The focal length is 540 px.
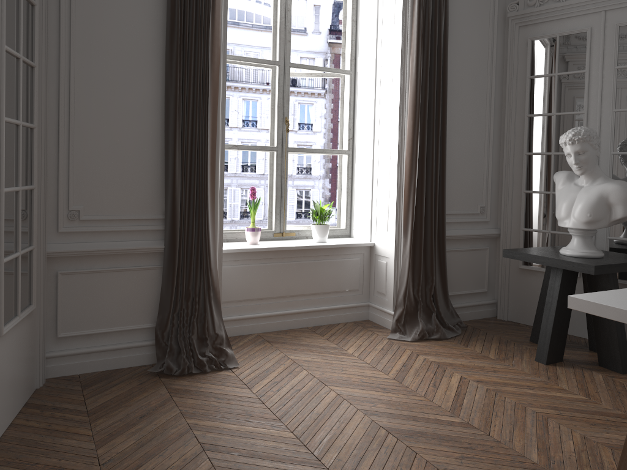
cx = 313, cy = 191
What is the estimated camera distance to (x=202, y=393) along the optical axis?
3.12 metres

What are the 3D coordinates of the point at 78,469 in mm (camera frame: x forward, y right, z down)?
(2309, -1005, 1189)

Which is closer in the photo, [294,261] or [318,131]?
[294,261]

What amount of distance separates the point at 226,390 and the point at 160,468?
33.9 inches

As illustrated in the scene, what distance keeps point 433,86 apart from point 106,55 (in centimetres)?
249

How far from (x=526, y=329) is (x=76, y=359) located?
3.52 metres

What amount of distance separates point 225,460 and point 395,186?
2.63 metres

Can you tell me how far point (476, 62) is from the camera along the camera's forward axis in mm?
4809

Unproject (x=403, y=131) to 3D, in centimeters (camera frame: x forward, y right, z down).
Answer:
(444, 74, -49)

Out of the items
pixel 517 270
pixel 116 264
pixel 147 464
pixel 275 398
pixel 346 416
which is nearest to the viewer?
pixel 147 464

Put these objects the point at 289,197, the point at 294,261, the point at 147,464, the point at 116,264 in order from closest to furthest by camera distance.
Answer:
1. the point at 147,464
2. the point at 116,264
3. the point at 294,261
4. the point at 289,197

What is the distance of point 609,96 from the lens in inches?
168

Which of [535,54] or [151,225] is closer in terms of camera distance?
[151,225]

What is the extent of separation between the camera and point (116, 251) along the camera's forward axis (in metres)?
3.42

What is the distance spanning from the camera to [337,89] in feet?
25.9

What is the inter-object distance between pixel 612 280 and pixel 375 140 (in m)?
2.12

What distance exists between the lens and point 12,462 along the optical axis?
2.35m

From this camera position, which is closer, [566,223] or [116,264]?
[116,264]

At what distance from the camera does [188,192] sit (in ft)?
11.8

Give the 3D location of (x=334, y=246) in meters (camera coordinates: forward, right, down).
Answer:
(4.55, 0.18, 0.47)

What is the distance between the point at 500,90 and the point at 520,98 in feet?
0.75

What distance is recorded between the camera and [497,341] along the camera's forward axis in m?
4.25

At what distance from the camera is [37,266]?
309 cm
